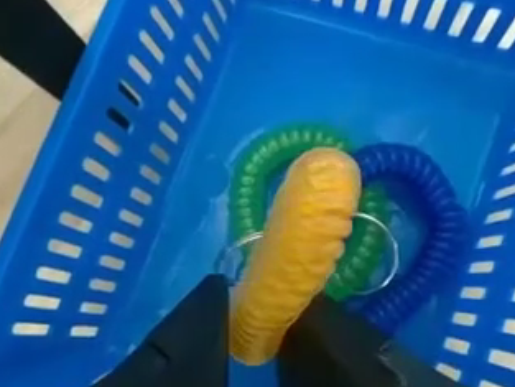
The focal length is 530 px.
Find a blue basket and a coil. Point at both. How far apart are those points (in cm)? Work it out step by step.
Blue basket: at (162, 152), depth: about 16.0 cm
Coil: at (264, 317), depth: about 8.7 cm
Gap across the image: about 4.1 cm
Depth gap = 16.0 - 8.7 = 7.3 cm
Straight-line distance = sqrt(gap across the image^2 + depth gap^2) = sqrt(4.1^2 + 7.3^2) = 8.4 cm
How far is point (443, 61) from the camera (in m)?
0.160
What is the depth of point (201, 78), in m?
0.167
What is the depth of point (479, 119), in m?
0.155
